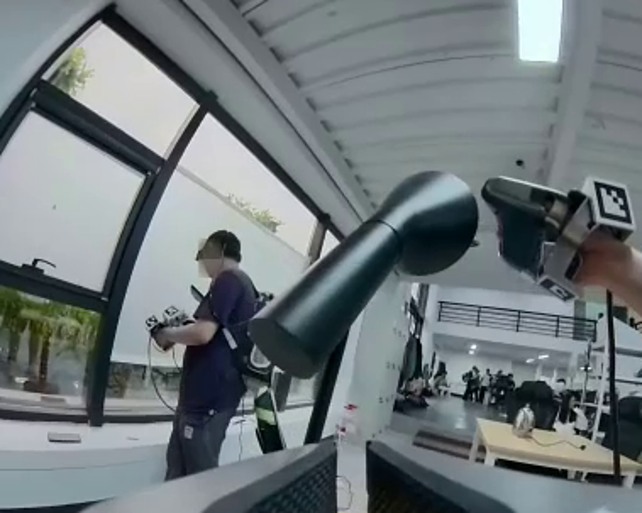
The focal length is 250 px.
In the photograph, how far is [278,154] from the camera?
226.0cm

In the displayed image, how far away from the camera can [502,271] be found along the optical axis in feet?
12.020

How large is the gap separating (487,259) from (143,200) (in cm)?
414.2

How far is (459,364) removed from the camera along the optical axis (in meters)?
4.355

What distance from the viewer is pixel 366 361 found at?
9.741 ft

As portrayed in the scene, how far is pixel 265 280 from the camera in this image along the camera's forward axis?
230.0 centimetres

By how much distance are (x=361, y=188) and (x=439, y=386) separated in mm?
4061

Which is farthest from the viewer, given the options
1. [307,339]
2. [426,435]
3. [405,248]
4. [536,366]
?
[536,366]

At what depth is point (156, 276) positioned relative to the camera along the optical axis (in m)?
1.462

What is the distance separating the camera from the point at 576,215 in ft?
0.711

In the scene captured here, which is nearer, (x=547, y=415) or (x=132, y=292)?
(x=132, y=292)

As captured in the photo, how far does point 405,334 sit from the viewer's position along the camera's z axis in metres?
3.497

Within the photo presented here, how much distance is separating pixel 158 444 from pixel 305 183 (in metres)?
2.416

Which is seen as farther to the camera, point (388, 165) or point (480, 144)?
point (388, 165)

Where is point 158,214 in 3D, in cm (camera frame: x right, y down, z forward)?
(-99.2, -29.3, 149.3)

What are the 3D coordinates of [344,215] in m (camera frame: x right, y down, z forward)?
(0.266, -0.471, 2.980)

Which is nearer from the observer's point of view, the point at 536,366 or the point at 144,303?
the point at 144,303

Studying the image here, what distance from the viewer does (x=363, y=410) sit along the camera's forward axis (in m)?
2.685

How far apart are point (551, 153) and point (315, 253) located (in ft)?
7.756

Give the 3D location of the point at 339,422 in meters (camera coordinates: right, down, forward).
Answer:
(0.199, 2.016, 2.685)

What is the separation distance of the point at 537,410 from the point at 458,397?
2.886 meters

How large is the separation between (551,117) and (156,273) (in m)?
2.804

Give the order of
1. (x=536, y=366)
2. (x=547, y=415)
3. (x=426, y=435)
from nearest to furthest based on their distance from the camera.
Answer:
(x=547, y=415), (x=426, y=435), (x=536, y=366)
